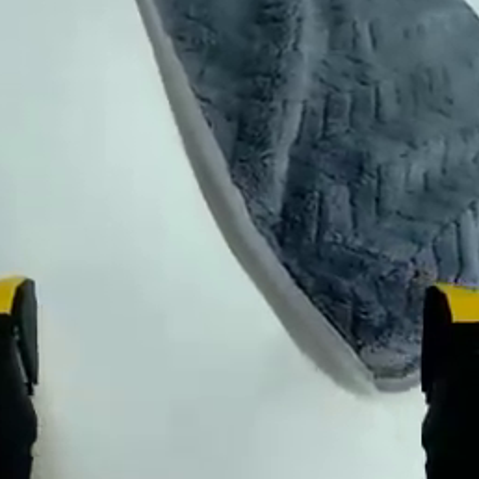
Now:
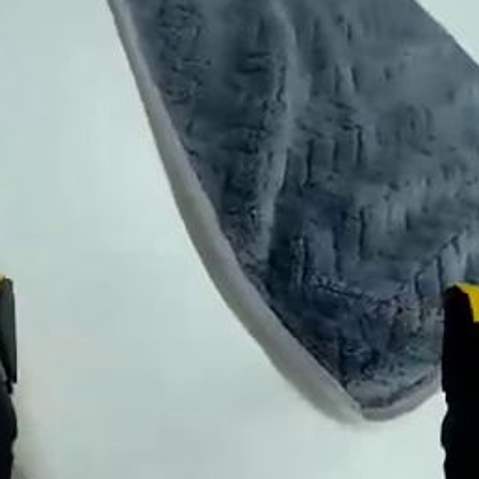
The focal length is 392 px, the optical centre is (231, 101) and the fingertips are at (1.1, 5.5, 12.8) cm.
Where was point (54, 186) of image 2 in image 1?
[60, 133]
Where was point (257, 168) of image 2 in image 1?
[271, 115]
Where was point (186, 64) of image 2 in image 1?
[199, 11]
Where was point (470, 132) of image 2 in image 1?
out of view
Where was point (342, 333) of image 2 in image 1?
[356, 293]
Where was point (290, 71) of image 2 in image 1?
[307, 23]
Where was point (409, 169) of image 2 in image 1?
[427, 129]
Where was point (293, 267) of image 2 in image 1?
[307, 221]
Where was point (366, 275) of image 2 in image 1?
[383, 234]
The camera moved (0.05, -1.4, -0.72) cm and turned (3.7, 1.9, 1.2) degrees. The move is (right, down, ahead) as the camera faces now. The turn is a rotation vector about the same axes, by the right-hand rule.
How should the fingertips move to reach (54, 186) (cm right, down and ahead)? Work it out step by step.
Same point in image 1: (60, 133)
Lens distortion: too large to triangulate
Estimated depth ≈ 16.6 cm
Right of the camera ≈ -8.2 cm
Down from the camera ≈ 4.0 cm
From the fingertips = (right, down, depth) − fingertips = (-8.2, 4.0, 16.6) − (1.1, 5.5, 12.8) = (-9.3, -1.5, 3.8) cm
If I closed now, would that point be between the fingertips? no
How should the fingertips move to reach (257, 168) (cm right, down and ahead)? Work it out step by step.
Same point in image 1: (271, 115)
Lens distortion: small
With the camera's turn undone = (271, 115) rotated by (-3.7, -1.9, -1.2) degrees = (259, 140)
Parallax in y = 140 − 168 = -28 px
Pixels from centre = 140 − 101 = 39 px
Depth = (focal length × move down − pixels from centre × move ahead) / parallax = (392 × (-1.4) − 39 × (-0.72)) / (-28) = (-548.8 − (-28.08)) / (-28) = -520.72 / (-28) = 18.6 cm
Right of the camera = (x − centre x) × depth / focal length = (257 − 231) × 18.6 / 392 = 1.2 cm
Down from the camera = (y − centre y) × depth / focal length = (168 − 101) × 18.6 / 392 = 3.2 cm
From the fingertips = (right, down, depth) − fingertips = (1.2, 3.2, 18.6) − (1.1, 5.5, 12.8) = (0.1, -2.3, 5.8) cm
If I closed now, would that point be between the fingertips? no
